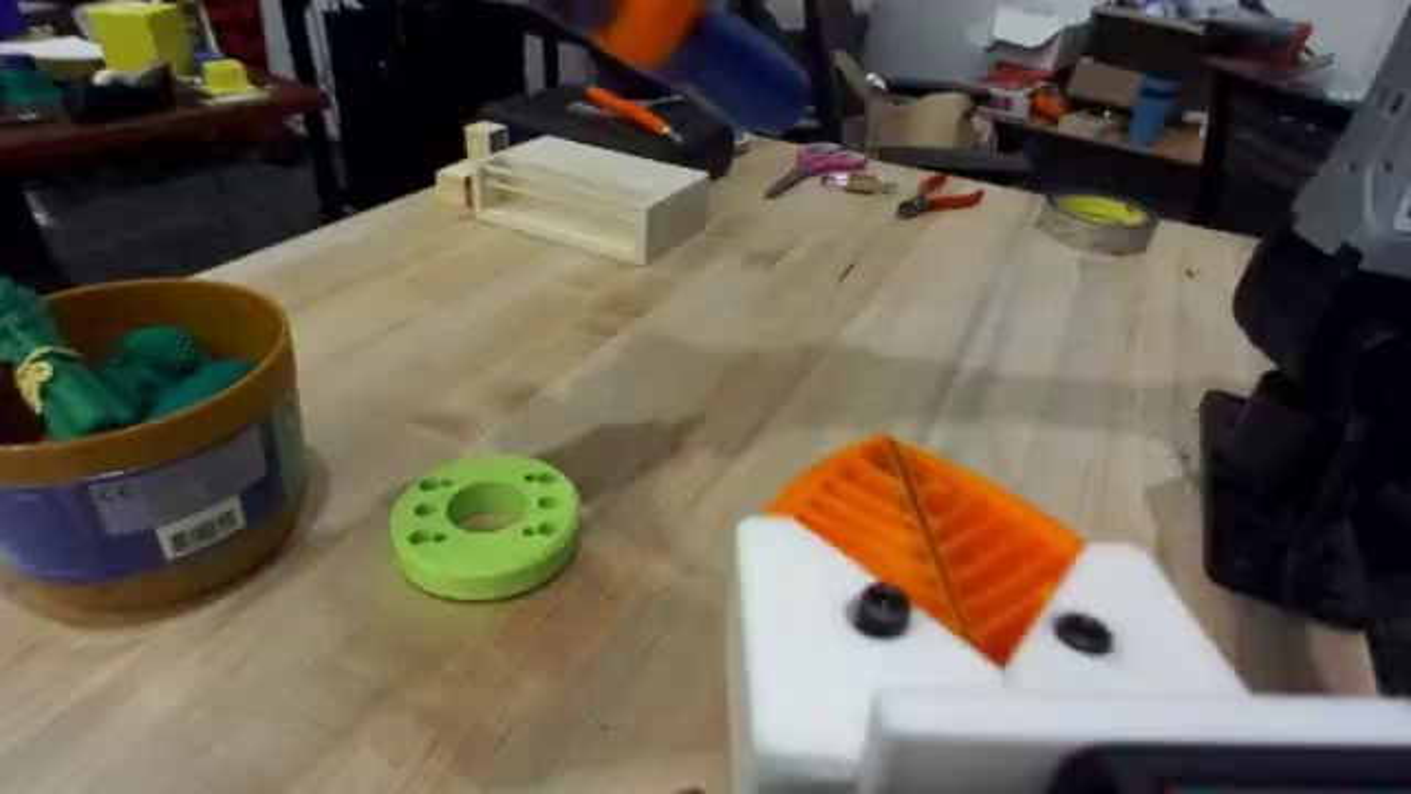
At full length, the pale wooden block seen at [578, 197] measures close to 8 in.
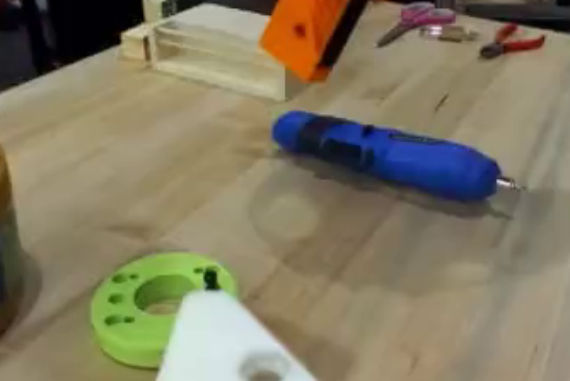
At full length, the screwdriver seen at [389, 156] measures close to 9 in.
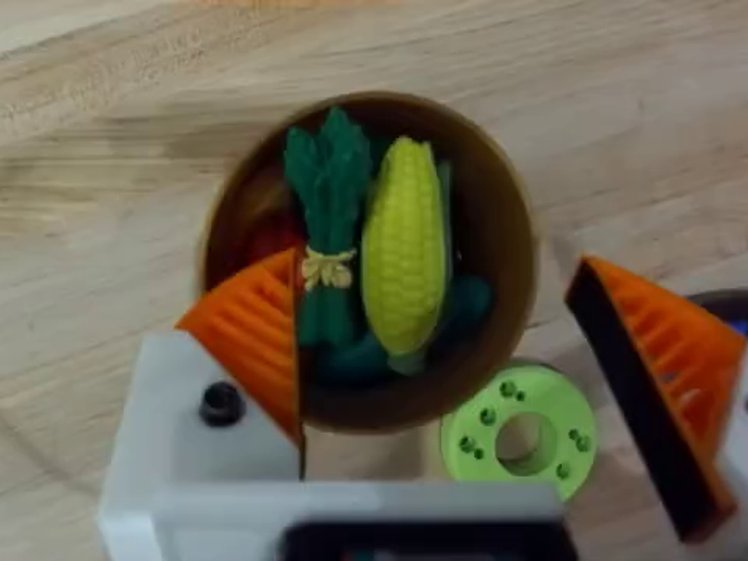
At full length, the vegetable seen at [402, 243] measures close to 4 in.
